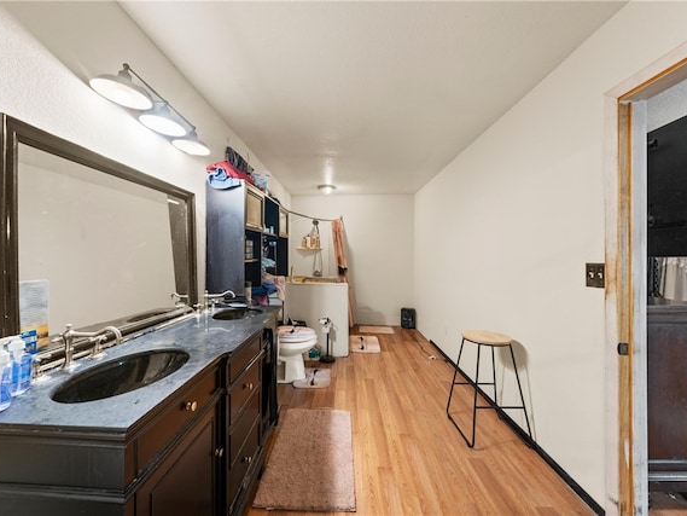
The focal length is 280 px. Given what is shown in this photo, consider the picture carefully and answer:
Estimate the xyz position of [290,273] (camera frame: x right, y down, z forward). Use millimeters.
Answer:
(-924, 268, 4794)

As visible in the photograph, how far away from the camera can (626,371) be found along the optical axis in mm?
1395

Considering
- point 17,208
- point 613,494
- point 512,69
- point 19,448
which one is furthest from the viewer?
point 512,69

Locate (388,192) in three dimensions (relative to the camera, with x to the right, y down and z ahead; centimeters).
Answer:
(78, -117, 511)

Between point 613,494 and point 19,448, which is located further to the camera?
point 613,494

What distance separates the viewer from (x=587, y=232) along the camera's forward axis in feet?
5.14

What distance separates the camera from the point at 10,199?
0.84 meters

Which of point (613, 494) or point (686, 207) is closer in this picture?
point (613, 494)

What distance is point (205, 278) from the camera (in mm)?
2074

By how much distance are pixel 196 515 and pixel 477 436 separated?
1.86m

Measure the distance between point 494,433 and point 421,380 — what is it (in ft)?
3.02

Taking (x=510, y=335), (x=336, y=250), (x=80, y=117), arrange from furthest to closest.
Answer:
1. (x=336, y=250)
2. (x=510, y=335)
3. (x=80, y=117)

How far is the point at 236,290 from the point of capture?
209 cm

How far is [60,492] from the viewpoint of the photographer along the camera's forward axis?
1.99ft

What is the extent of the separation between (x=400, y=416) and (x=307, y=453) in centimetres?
84

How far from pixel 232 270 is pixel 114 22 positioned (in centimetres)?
145

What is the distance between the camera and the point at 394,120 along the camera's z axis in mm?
2402

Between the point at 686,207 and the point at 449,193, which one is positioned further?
the point at 449,193

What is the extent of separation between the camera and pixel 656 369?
5.12ft

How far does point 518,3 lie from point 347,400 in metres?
2.81

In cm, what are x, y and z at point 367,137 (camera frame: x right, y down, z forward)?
(22, -116, 272)

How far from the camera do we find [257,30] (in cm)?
141

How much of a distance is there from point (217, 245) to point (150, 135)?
2.70ft
